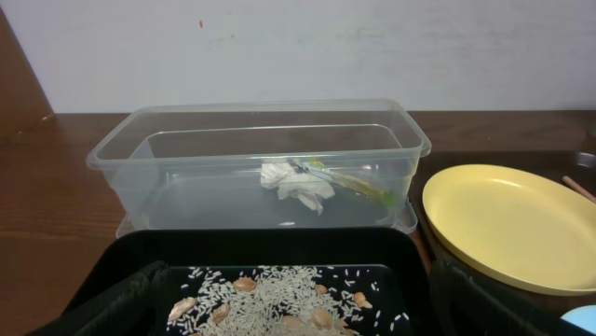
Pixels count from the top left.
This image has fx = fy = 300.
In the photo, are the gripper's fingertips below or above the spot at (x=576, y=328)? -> above
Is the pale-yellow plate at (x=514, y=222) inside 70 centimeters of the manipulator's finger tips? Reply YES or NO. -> YES
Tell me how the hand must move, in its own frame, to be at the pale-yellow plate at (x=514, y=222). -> 23.4 centimeters right, then 12.4 centimeters down, then 19.8 centimeters forward
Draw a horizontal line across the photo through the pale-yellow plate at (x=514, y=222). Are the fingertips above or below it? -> below
